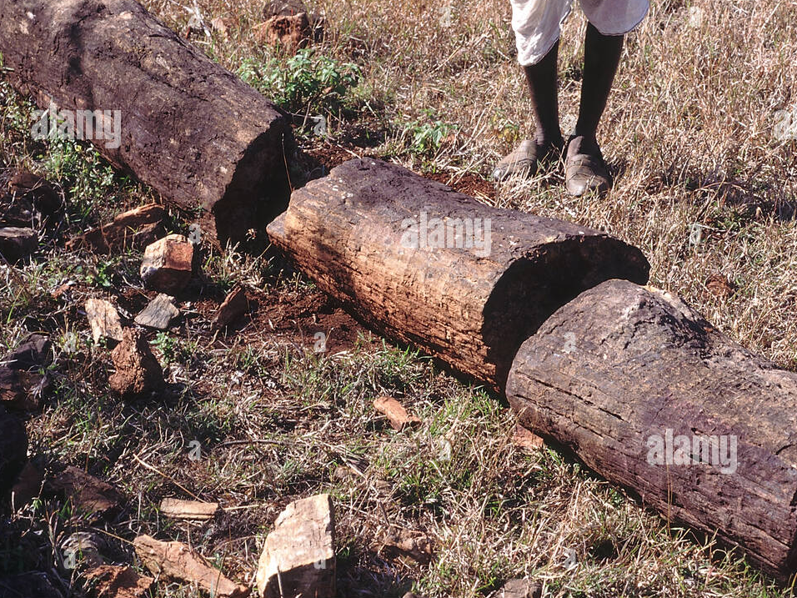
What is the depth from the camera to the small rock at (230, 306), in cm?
342.4
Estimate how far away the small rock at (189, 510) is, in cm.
265.8
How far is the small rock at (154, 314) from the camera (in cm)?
337.7
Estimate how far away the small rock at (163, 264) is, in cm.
351.2
